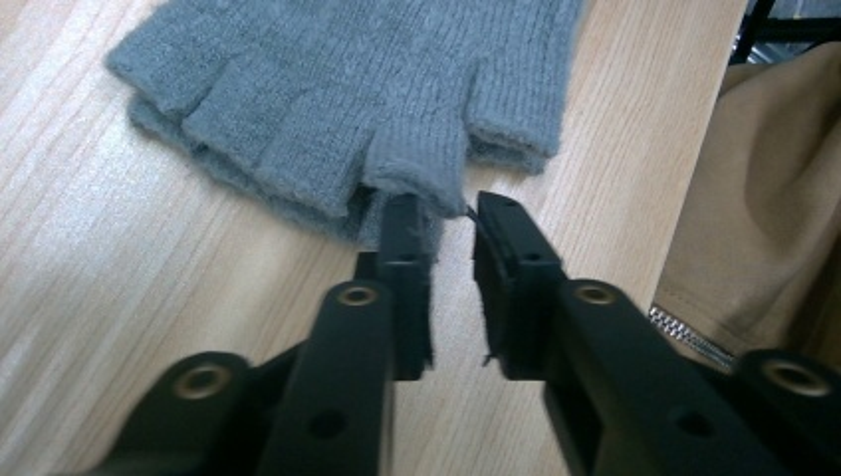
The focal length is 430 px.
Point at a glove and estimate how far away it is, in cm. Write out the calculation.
Pixel: (342, 94)
Endpoints: (159, 112), (560, 112)
Apparent size = 560 − 159 = 401 px
Actual size ≈ 11.5 cm
Distance from the camera = focal length × actual size / apparent size = 430 × 11.5 / 401 = 12.3 cm
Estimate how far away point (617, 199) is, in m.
0.152
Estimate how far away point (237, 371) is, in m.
0.061
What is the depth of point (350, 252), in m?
0.126
